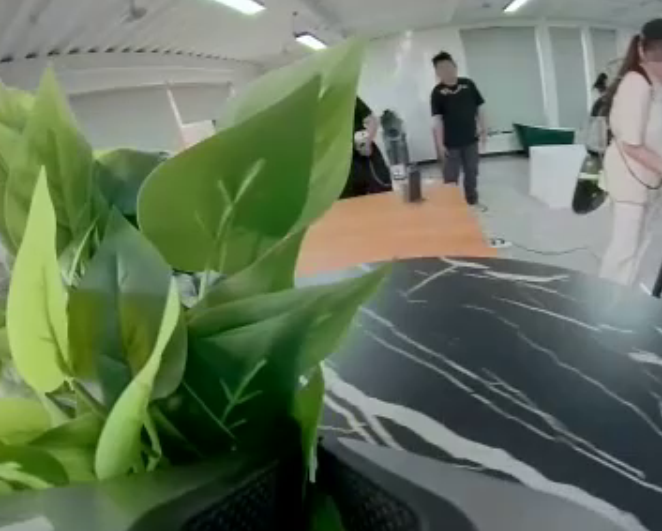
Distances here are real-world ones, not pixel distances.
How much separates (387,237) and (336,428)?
97.9cm

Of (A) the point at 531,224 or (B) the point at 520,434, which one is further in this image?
(A) the point at 531,224

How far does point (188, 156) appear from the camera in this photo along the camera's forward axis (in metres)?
0.105

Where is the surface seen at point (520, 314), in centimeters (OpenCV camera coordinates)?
(18.1, 4.2, 24.1)

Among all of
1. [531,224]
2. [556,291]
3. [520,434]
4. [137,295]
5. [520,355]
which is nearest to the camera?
[137,295]

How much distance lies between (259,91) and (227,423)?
132 mm

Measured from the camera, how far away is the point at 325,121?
11.3 centimetres

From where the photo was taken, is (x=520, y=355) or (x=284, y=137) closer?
(x=284, y=137)

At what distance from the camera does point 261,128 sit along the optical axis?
0.352 feet

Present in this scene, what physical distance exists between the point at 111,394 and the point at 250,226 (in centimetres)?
8.5

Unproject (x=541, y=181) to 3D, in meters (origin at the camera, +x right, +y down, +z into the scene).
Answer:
(2.336, -1.001, 2.782)

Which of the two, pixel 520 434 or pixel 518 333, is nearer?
pixel 520 434

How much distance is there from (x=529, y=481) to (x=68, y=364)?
9.67 inches

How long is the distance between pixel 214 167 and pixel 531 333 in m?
0.268

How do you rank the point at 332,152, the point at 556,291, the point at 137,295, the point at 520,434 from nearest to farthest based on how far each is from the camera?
the point at 137,295 < the point at 332,152 < the point at 520,434 < the point at 556,291

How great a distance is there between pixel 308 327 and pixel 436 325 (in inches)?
7.91

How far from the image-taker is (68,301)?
0.085m

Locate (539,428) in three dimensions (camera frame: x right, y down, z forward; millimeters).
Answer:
(142, 104, 147)

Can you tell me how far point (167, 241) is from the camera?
0.105 m

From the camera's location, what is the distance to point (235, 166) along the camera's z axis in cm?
10.7

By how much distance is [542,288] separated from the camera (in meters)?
0.261

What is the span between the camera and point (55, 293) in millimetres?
85

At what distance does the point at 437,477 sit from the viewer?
6.4 cm
